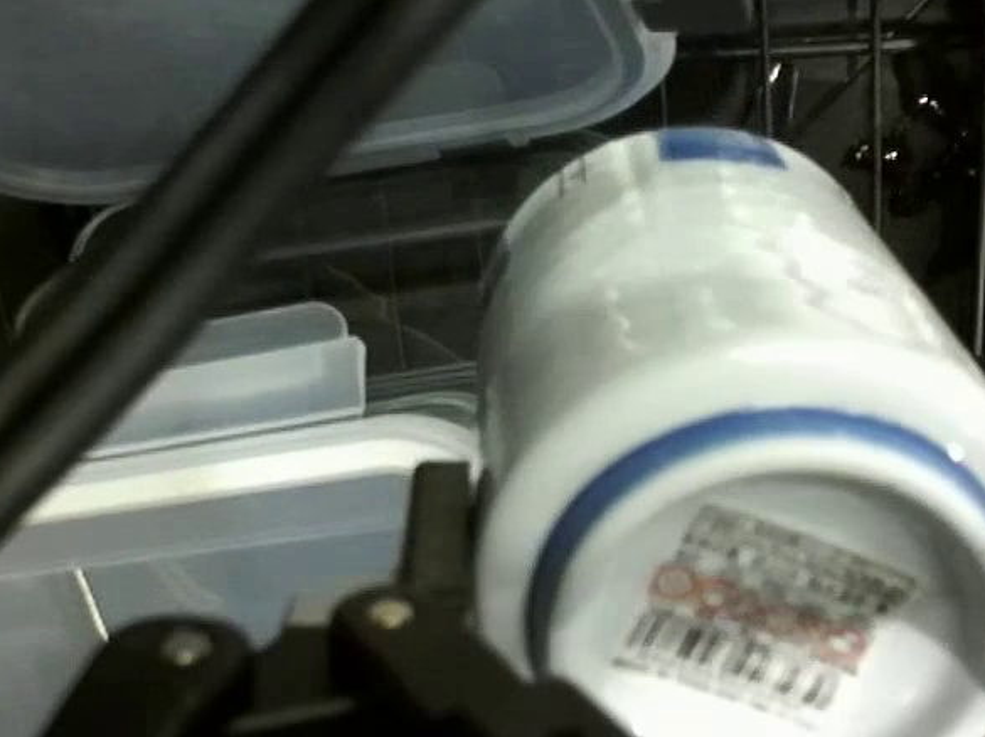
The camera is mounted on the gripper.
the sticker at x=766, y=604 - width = 2.7 centimeters.
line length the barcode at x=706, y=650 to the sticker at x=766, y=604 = 0.9 centimeters.
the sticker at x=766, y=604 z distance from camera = 14.2 centimeters.
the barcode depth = 14.4 centimeters.
